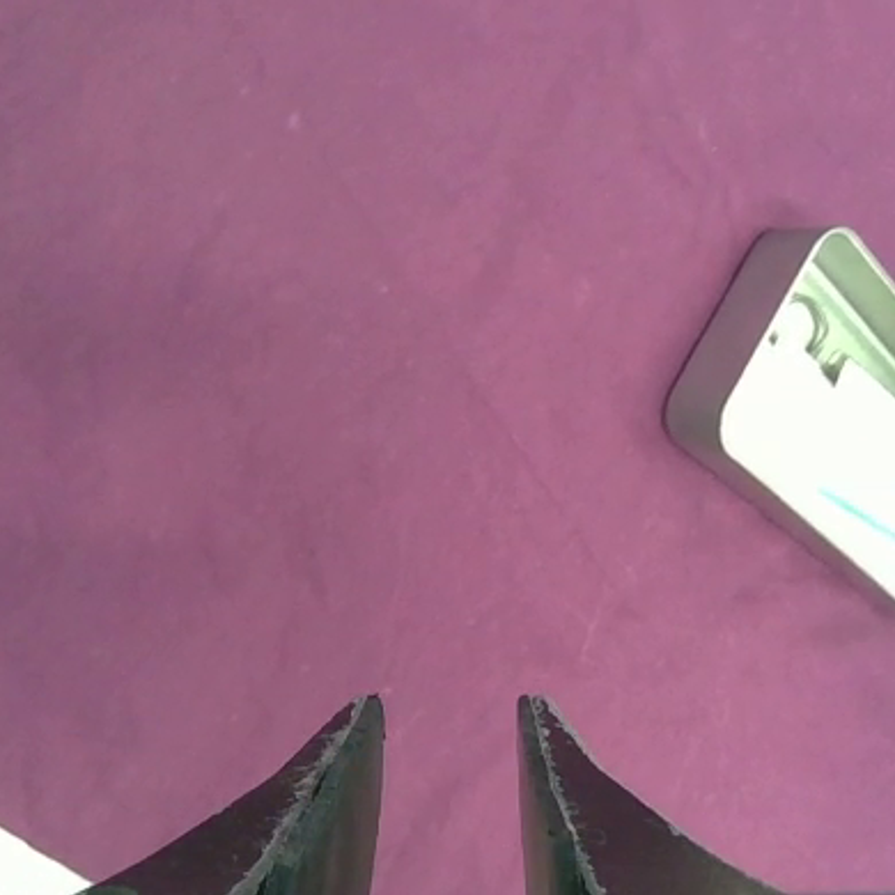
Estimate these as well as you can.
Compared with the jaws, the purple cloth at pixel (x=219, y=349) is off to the left.
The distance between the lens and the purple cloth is 0.243 m.
